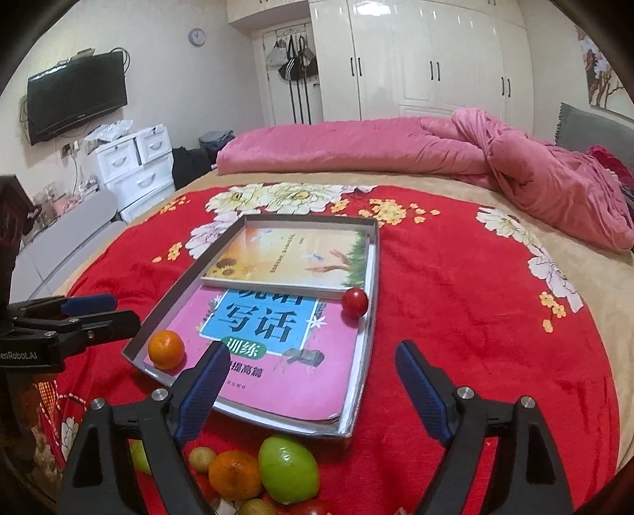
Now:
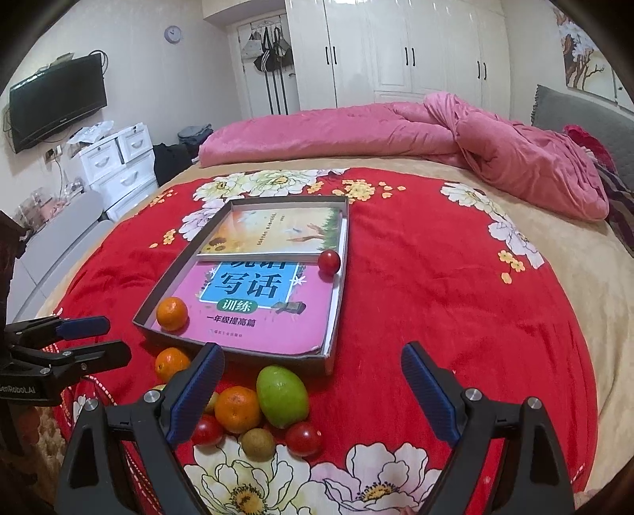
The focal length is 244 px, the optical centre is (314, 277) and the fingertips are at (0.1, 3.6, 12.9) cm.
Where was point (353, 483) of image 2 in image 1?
out of view
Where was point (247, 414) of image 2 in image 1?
[246, 487]
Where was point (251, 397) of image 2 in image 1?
[251, 468]
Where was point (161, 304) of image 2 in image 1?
[153, 337]
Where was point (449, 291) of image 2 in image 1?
[489, 342]
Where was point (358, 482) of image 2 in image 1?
out of view
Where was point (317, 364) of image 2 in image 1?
[334, 440]
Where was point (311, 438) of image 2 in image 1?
out of view
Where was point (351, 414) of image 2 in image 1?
[371, 495]
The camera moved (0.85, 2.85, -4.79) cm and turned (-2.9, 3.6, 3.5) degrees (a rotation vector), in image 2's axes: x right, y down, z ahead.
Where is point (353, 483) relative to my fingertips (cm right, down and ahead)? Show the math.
Match in image 1: out of view, so can't triangulate
Estimated depth ≈ 12.6 cm
Right of the camera ≈ 2.8 cm
Down from the camera ≈ 14.7 cm
From the fingertips = (right, down, depth) − fingertips = (2.8, 14.7, 12.6) − (0.1, 3.6, 12.9) = (2.7, 11.1, -0.3) cm
Between the fingers? no
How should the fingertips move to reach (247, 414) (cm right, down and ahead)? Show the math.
Match in image 1: (246, 487)
Lens distortion: too large to triangulate
Estimated depth ≈ 16.4 cm
Right of the camera ≈ -5.2 cm
Down from the camera ≈ 10.8 cm
From the fingertips = (right, down, depth) − fingertips = (-5.2, 10.8, 16.4) − (0.1, 3.6, 12.9) = (-5.3, 7.2, 3.5) cm
Between the fingers? no
